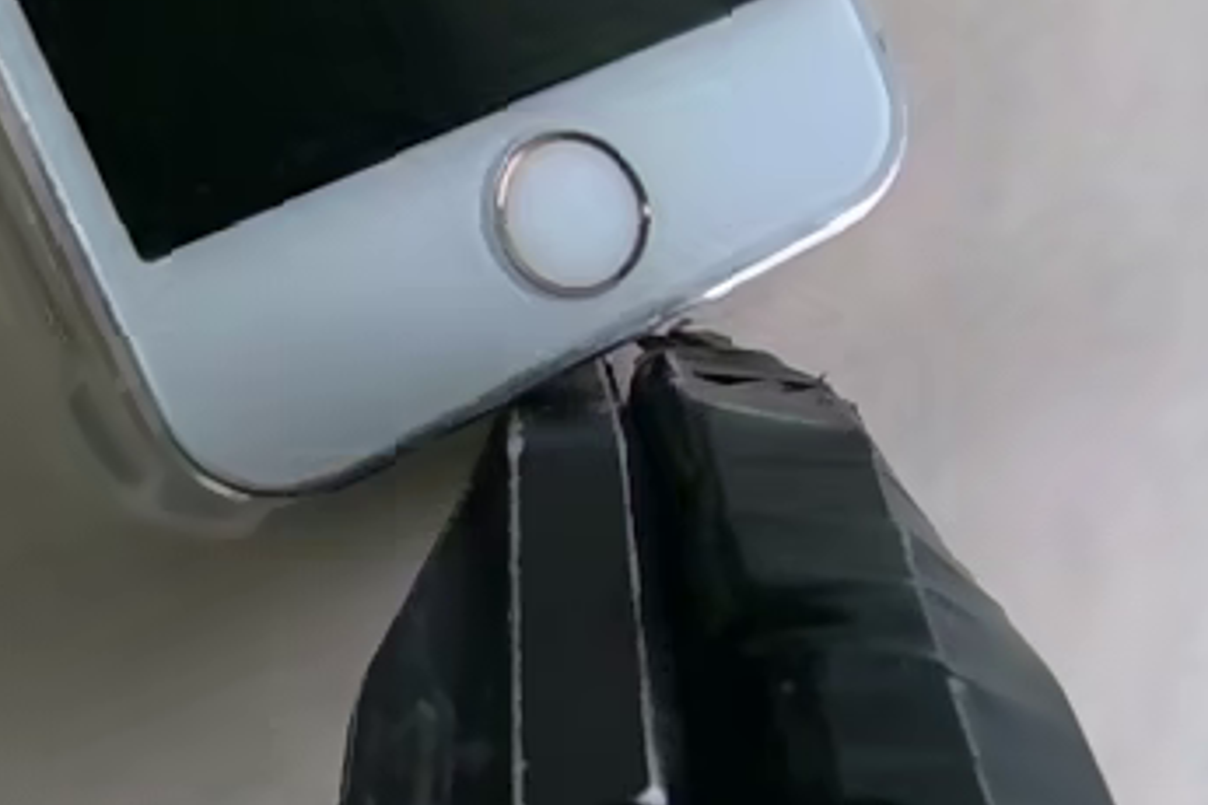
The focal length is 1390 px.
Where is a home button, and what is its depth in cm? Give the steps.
Position in the image: (572, 204)
Endpoints: (530, 142), (605, 292)
Size in the image = sqrt((605 - 530)^2 + (292 - 142)^2) = 168 px
Actual size: about 1.1 cm
Depth = focal length * actual size / size in the image = 1390 * 1.1 / 168 = 9.1 cm
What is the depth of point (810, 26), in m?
0.102
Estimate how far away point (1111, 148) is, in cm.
12.7
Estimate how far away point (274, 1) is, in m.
0.085
